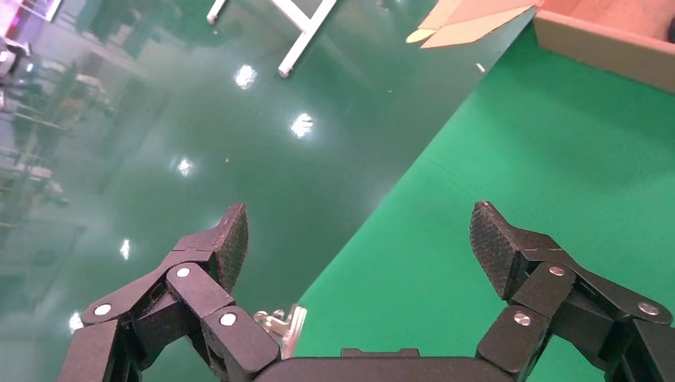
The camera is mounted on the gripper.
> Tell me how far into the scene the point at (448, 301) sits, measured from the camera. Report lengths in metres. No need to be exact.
roughly 0.32 m
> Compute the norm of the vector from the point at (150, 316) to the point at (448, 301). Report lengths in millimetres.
roughly 278 mm
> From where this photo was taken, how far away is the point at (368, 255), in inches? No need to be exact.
roughly 15 in
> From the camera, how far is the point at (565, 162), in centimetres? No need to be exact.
roughly 30 cm
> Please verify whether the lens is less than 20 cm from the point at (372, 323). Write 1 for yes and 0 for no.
0
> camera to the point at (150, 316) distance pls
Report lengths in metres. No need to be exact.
roughly 0.09 m
